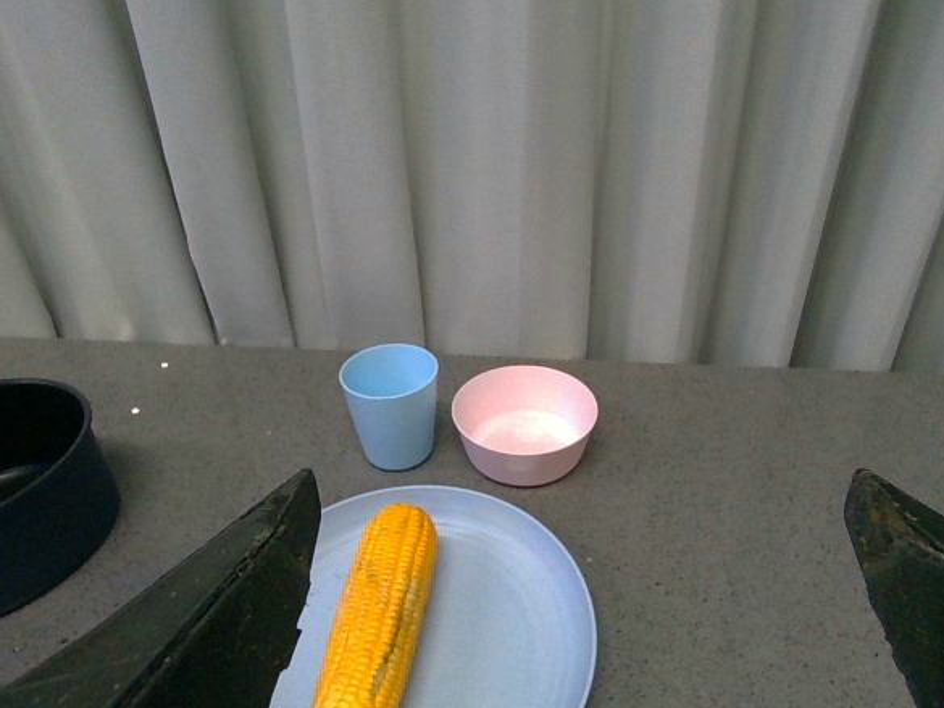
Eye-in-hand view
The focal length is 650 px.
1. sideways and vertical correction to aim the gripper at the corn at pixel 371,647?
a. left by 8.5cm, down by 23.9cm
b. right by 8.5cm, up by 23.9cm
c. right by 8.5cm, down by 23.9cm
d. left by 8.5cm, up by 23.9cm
a
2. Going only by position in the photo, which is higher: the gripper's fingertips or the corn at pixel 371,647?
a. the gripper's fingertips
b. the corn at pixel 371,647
a
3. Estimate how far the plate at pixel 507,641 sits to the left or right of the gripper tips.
Left by 1.4cm.
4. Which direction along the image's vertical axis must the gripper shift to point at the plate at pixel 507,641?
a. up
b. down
b
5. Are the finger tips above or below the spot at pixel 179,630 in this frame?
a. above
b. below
a
